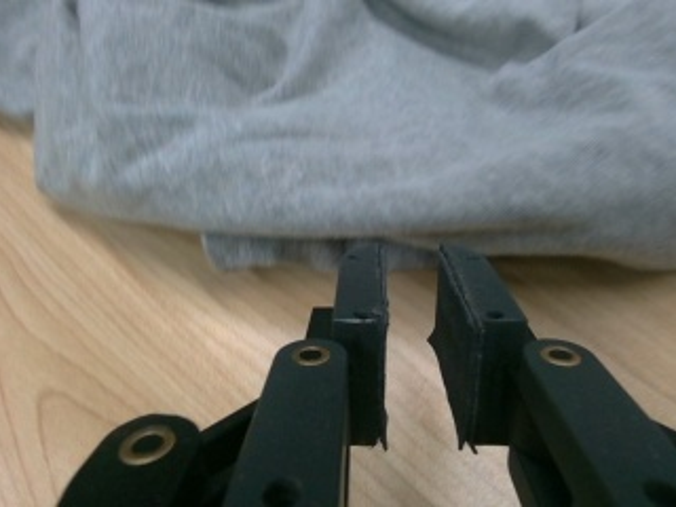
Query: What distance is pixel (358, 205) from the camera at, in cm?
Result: 13.5cm
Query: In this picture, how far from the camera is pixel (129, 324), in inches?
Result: 6.2in
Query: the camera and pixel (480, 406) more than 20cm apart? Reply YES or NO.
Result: NO
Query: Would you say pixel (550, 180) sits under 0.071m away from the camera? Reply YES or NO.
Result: NO
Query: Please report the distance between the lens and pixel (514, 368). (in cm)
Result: 7.3cm
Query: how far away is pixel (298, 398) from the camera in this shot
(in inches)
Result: 2.4in
